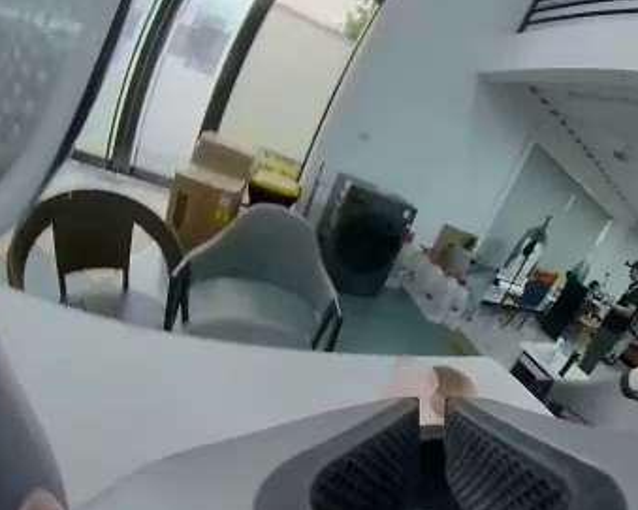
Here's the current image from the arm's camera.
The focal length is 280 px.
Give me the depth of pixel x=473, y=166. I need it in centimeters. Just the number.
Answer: 506.2
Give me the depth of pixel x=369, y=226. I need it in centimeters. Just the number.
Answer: 352.6
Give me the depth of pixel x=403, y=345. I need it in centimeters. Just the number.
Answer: 336.2
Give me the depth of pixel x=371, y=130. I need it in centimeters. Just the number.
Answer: 463.3
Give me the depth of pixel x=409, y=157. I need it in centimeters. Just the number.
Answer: 487.1
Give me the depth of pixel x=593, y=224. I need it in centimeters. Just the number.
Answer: 595.4
